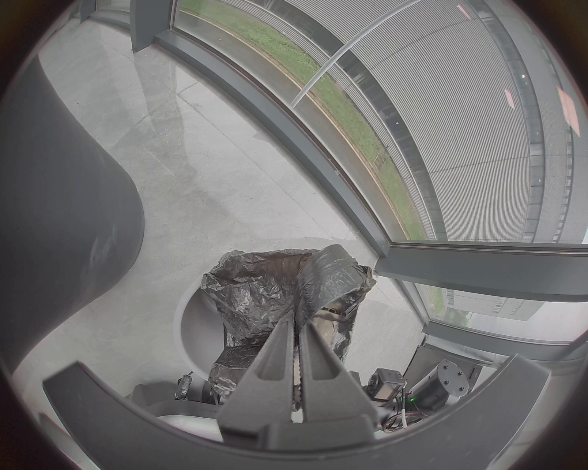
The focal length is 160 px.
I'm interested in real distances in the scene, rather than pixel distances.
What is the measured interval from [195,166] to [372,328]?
107.0cm

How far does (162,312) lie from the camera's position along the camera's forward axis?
0.321 meters

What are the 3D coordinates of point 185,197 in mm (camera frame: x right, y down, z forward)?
(-279, -98, 353)

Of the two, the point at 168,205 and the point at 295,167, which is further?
the point at 295,167

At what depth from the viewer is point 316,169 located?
0.499 m

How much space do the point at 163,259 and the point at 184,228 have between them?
0.318ft

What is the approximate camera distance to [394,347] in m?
0.953

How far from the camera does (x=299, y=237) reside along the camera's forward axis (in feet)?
1.679

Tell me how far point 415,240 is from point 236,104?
0.874m

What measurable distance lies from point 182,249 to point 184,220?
74mm

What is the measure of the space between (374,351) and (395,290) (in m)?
0.409

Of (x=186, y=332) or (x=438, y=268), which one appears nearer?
(x=186, y=332)

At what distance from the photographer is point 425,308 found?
3.673 ft

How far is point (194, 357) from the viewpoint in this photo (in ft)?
0.569

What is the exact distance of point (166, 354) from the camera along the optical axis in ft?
1.032

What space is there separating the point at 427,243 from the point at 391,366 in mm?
1217

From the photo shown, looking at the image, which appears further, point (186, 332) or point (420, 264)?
point (420, 264)

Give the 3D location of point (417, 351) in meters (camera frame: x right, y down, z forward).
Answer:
(1.493, 1.405, 1.333)

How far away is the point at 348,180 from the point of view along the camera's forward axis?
0.554m

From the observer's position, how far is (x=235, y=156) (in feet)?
1.343

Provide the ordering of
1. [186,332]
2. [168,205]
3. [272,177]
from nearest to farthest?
[186,332], [168,205], [272,177]

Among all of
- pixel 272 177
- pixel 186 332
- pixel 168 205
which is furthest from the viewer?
pixel 272 177

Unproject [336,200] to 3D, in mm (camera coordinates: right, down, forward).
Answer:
(156, -130, 571)
